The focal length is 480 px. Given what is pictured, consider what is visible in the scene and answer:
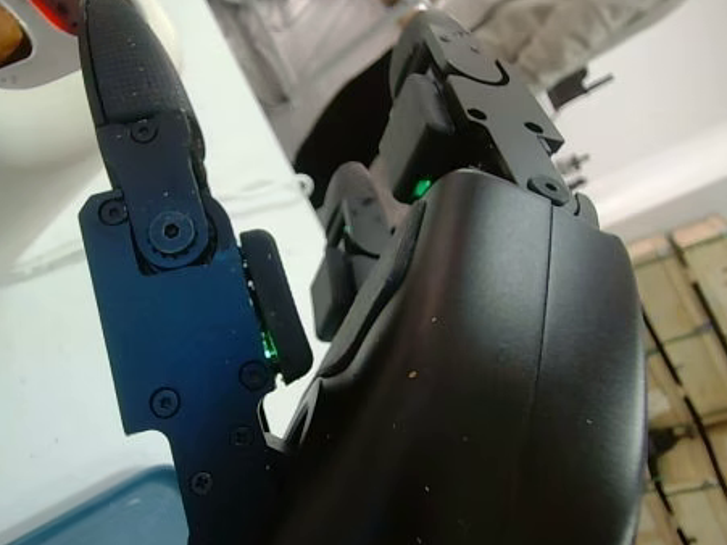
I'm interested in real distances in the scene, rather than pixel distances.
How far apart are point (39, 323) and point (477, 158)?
0.790 feet

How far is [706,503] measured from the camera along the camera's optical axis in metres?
2.610

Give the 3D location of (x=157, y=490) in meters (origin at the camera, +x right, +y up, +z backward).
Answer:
(-0.112, -0.119, -0.250)

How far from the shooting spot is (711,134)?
3.166 m

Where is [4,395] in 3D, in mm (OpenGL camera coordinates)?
(-170, -58, -208)

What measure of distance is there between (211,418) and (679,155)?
3771 mm

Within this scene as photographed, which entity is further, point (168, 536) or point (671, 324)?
point (671, 324)

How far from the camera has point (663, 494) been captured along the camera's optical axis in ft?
8.871

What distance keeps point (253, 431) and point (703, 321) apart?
3309 mm

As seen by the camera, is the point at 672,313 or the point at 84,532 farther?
the point at 672,313

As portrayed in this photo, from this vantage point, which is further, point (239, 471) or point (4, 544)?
point (4, 544)

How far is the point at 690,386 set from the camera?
9.003ft

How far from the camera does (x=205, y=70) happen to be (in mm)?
503

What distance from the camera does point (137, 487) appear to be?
242mm

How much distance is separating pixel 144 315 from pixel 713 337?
129.30 inches

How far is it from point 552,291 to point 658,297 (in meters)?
3.490

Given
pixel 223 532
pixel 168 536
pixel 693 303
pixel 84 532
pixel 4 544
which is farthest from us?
pixel 693 303

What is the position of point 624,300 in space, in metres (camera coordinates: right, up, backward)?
(0.036, -0.004, -0.073)

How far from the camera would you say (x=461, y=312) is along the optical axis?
62 mm

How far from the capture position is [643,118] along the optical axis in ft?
10.894

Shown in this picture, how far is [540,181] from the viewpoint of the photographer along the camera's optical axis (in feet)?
0.297

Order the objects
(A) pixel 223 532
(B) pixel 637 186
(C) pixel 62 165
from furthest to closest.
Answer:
1. (B) pixel 637 186
2. (C) pixel 62 165
3. (A) pixel 223 532
